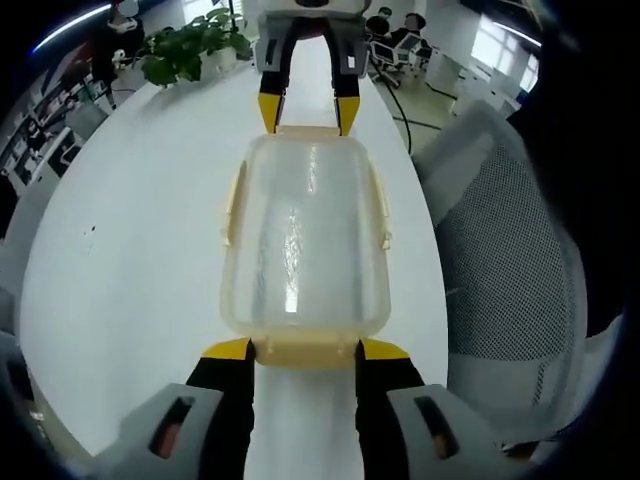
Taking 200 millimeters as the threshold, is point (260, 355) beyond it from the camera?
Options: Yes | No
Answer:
No
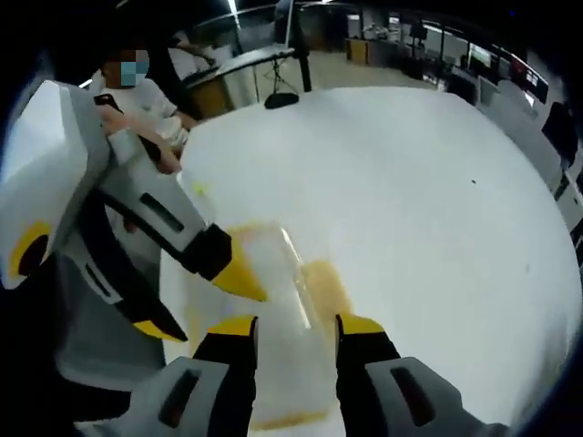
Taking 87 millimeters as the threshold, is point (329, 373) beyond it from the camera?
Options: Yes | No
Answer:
Yes
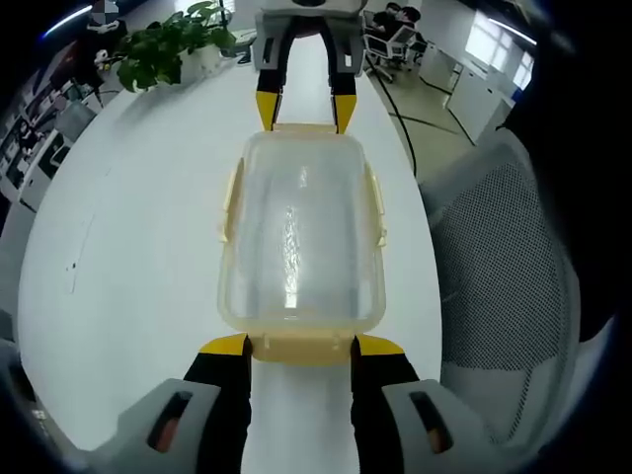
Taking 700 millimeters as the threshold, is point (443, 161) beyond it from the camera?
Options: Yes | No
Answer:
Yes
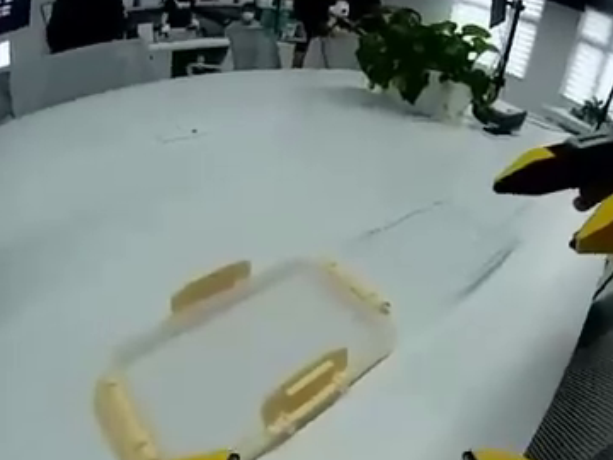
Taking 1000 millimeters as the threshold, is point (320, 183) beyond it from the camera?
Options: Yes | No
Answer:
No
